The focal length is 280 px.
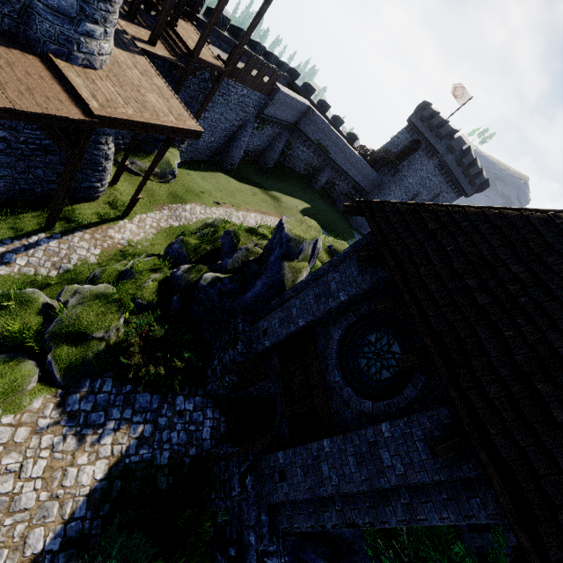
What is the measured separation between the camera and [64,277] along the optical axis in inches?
436

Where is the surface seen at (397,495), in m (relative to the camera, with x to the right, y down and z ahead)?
(2.08, 3.84, 5.05)

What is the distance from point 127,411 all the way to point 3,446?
2.54 metres

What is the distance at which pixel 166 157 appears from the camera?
63.2 ft

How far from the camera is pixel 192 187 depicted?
21.3m

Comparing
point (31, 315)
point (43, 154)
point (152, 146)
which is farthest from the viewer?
point (152, 146)

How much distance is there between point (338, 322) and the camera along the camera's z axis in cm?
732

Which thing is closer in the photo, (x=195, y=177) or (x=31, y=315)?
(x=31, y=315)

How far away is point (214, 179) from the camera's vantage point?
25906mm

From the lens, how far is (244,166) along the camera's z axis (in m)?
32.5

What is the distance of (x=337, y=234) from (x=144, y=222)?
2488 cm

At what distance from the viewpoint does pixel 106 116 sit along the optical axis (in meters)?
8.91

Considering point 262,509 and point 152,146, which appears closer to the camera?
point 262,509

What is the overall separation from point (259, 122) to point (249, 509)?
101 ft

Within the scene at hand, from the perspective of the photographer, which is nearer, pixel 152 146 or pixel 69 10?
pixel 69 10

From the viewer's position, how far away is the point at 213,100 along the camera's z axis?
71.1 ft

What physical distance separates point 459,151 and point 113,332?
141ft

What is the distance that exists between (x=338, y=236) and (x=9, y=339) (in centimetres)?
3226

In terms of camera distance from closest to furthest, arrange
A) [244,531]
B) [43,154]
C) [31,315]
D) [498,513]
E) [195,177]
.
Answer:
[498,513]
[244,531]
[31,315]
[43,154]
[195,177]

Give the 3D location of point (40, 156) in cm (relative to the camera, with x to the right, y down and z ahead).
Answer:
(-927, -483, 1085)

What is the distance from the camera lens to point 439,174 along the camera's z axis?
38969mm

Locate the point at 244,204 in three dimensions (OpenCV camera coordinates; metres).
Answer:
(-3.32, -6.83, 24.98)

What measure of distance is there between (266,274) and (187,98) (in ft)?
55.7
